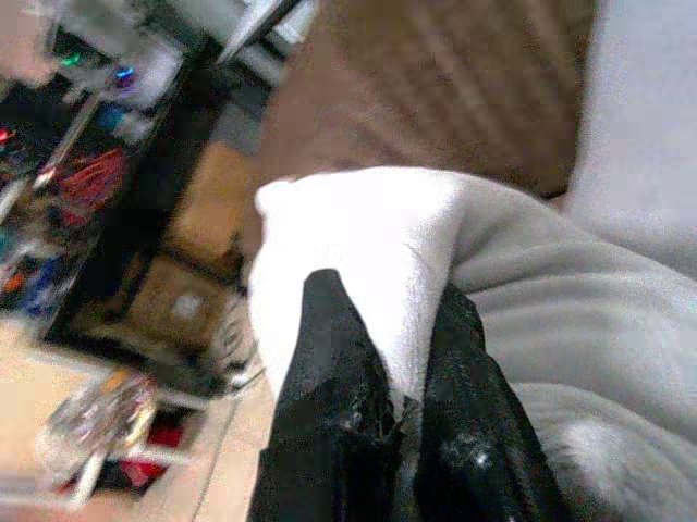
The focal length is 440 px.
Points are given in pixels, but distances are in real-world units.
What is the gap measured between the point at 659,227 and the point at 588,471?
0.835ft

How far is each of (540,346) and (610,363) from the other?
0.52 inches

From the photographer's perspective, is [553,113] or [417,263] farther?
[553,113]

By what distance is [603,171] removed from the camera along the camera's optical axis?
296 mm

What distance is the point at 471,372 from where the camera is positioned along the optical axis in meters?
0.060

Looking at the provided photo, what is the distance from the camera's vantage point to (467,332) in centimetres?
6.6

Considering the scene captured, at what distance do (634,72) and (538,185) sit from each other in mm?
267

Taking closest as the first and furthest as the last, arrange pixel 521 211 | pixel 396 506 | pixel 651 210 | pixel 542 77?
pixel 396 506, pixel 521 211, pixel 651 210, pixel 542 77

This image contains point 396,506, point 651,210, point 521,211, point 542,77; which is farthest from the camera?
point 542,77

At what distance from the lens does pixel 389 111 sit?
0.536m

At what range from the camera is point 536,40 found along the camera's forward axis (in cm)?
42.4

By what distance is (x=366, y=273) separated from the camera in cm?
7.6

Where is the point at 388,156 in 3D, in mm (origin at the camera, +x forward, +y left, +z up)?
(560, -46, 130)

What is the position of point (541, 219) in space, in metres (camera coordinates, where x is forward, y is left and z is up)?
(0.122, -0.052, 0.011)

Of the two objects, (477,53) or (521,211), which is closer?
(521,211)

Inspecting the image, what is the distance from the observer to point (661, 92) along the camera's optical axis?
25.6 centimetres

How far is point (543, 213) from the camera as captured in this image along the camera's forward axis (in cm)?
12.4

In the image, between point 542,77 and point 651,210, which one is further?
point 542,77

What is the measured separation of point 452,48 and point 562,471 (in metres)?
0.485

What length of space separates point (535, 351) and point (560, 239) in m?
0.038

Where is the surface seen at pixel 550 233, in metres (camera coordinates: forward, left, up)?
(0.120, -0.054, 0.007)

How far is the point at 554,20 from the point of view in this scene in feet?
1.331

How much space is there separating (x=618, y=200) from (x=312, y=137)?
0.380 metres
